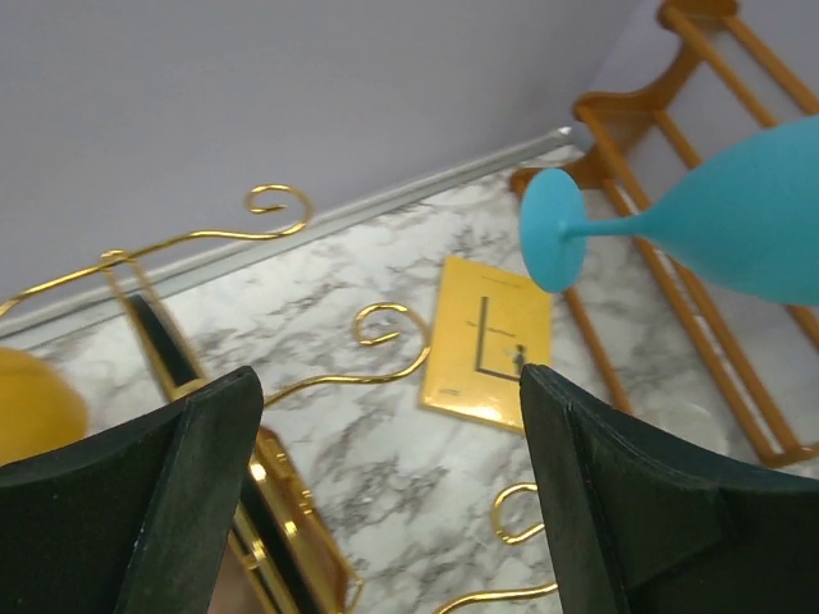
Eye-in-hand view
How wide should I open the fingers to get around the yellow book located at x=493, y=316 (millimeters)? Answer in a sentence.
The yellow book located at x=493, y=316 is roughly 148 mm across.
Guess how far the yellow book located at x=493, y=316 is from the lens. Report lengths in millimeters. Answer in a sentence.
The yellow book located at x=493, y=316 has a depth from the camera of 628 mm.
